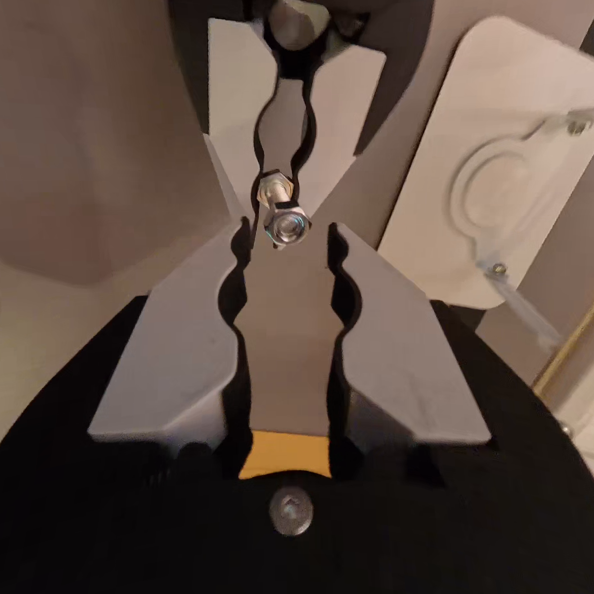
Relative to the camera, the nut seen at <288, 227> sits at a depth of 5.5 inches.
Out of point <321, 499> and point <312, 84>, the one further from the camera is point <312, 84>.
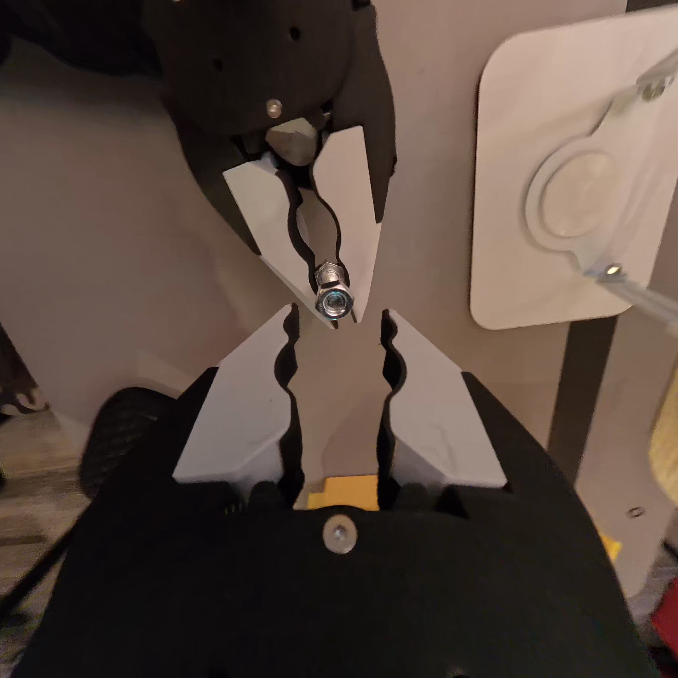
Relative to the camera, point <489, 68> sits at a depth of 8.4 inches.
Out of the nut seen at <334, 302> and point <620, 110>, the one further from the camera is point <620, 110>.
